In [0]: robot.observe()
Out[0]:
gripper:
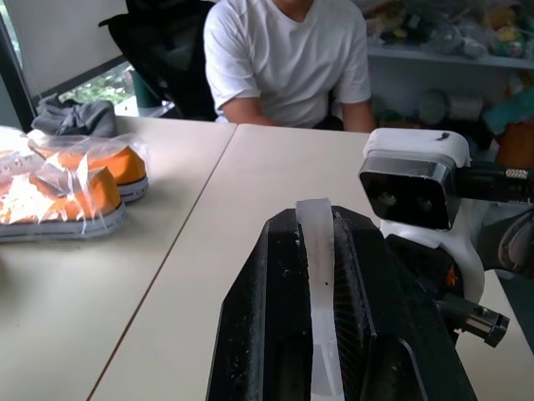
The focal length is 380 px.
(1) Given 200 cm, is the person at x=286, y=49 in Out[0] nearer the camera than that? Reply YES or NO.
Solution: YES.
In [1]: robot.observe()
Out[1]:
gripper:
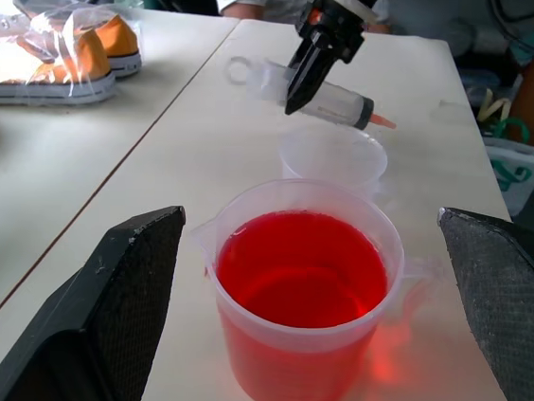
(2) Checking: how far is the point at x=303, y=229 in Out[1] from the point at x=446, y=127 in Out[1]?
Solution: My estimate is 31.9 cm.
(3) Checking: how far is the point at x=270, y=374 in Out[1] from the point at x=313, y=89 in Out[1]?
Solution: approx 25.4 cm
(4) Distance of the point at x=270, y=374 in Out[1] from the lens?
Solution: That's 17.8 cm.
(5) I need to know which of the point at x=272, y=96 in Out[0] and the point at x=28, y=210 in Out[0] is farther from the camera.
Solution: The point at x=272, y=96 in Out[0] is the more distant one.
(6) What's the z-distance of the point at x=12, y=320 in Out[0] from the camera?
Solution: 36.5 cm from the camera.
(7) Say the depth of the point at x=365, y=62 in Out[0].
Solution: Maybe 105.4 cm.
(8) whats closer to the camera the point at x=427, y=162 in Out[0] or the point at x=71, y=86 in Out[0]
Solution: Should be the point at x=427, y=162 in Out[0].
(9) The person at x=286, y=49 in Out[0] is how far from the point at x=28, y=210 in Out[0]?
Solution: 72.2 cm or so.
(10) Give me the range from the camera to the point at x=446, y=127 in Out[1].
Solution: Estimated at 44.7 cm.
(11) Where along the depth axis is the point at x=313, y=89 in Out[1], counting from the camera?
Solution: Approximately 34.6 cm.
